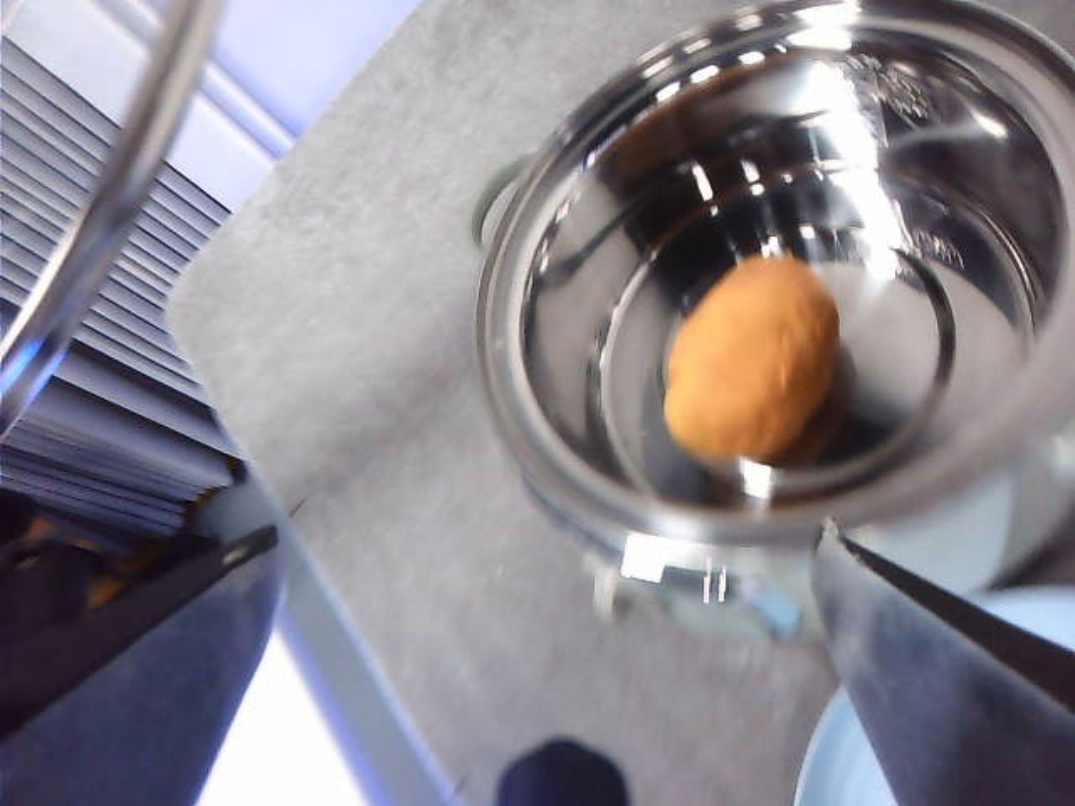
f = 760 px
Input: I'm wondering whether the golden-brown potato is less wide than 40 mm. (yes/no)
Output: No
